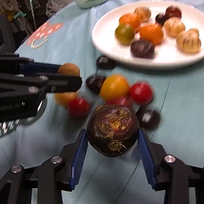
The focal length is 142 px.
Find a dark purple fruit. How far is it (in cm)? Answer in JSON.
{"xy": [113, 130], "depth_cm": 10.7}
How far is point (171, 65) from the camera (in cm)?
17.8
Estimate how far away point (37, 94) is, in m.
0.080
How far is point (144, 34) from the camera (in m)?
0.230
